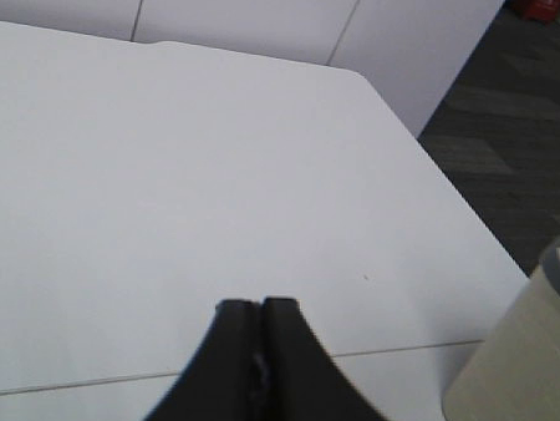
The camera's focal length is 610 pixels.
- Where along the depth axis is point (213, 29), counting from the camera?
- 1.038 metres
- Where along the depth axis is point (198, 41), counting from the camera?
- 1.041 metres
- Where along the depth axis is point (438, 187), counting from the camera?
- 0.966 metres
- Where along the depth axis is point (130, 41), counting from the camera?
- 0.985 metres
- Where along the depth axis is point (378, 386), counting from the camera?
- 0.622 metres
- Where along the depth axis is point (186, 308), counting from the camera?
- 0.599 metres
